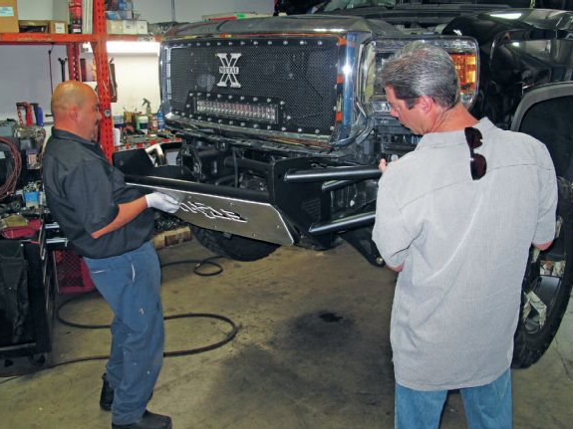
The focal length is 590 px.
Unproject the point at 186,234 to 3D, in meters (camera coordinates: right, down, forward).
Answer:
(-0.98, 0.20, 5.78)

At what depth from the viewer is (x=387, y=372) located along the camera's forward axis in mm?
3333

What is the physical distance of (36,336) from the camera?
3456 mm

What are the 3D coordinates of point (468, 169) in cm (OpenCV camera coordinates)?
(49, -12, 159)

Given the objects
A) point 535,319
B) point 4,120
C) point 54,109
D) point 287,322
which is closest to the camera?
point 54,109

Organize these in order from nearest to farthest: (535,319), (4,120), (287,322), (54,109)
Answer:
(54,109), (535,319), (287,322), (4,120)

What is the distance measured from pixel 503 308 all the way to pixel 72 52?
4.33 m

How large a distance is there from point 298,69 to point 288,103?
172 mm

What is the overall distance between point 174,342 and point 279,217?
1499mm

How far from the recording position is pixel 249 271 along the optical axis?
4925 mm

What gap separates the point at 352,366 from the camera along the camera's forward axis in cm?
340

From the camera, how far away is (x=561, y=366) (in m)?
3.38

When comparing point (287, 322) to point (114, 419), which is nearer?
point (114, 419)

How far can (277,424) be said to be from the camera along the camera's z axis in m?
2.86

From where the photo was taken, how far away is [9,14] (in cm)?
421

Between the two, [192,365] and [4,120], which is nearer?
[192,365]

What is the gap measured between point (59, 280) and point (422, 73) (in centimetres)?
377

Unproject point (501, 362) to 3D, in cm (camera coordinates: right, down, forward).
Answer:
(67, 46, 183)

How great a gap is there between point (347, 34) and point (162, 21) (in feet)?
14.7

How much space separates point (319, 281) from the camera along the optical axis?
15.4 feet

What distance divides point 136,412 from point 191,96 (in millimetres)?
1757

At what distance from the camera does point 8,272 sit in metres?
3.33

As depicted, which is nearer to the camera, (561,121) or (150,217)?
(150,217)
